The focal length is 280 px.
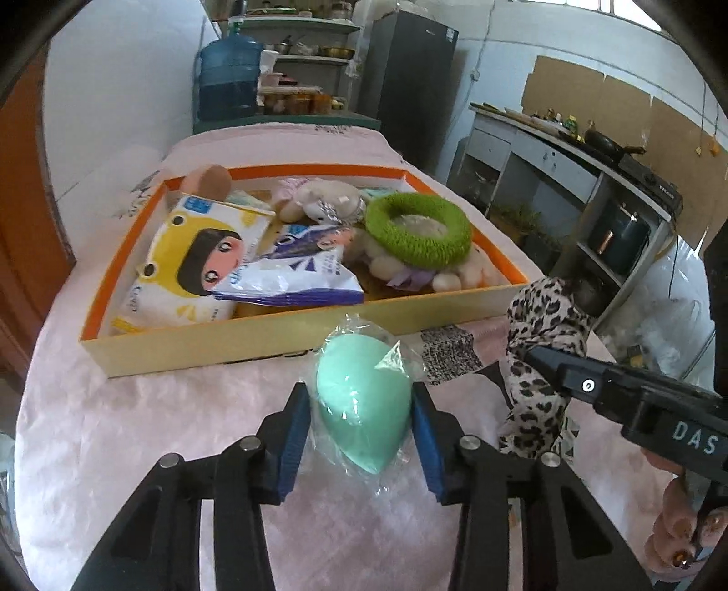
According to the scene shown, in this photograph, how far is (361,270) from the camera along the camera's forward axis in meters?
0.201

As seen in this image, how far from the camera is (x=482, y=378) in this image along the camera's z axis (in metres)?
0.161

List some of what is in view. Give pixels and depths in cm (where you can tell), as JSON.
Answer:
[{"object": "green knitted ring", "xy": [419, 230]}, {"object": "counter", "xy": [569, 150], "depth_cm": 74.7}, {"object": "blue-white pouch", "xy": [291, 277], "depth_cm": 13.0}, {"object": "orange-rimmed cardboard box", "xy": [291, 337], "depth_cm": 13.8}]

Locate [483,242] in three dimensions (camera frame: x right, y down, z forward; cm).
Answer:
(11.0, -6.8, 22.9)

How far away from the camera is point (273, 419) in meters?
0.090

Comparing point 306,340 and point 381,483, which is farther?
point 306,340

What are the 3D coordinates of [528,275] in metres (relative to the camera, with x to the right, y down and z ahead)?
(0.184, -0.046, 0.264)

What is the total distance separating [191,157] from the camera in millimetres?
402

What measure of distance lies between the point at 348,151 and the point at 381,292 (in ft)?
1.404

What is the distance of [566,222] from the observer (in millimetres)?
1120

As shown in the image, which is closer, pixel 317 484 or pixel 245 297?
pixel 317 484

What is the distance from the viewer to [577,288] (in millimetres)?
1012

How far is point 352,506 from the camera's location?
10.0cm

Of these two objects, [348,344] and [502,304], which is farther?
[502,304]

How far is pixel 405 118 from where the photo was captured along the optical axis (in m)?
1.840

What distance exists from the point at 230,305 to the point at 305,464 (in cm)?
9.4

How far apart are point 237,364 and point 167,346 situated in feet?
0.133

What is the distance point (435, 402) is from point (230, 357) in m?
0.113
